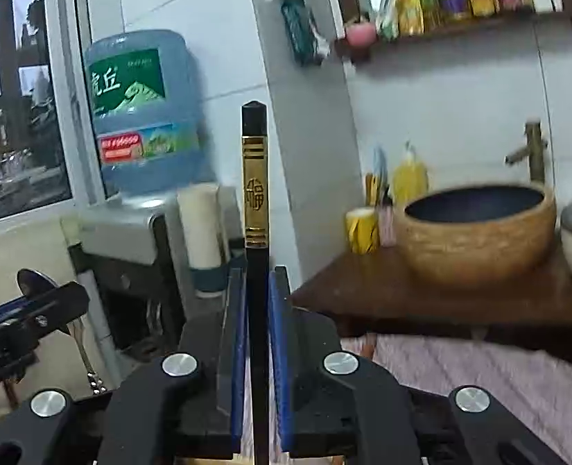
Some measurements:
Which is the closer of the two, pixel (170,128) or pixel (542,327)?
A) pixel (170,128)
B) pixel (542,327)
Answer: B
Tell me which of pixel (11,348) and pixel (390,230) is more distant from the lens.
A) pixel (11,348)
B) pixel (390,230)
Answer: B
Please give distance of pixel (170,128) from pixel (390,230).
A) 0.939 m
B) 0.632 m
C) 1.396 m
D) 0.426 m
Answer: B
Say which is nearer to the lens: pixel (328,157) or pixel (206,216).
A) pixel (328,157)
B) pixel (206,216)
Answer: B
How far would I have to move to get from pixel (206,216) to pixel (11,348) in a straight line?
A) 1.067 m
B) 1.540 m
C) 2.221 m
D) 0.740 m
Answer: D
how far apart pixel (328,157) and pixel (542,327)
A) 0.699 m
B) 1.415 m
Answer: A
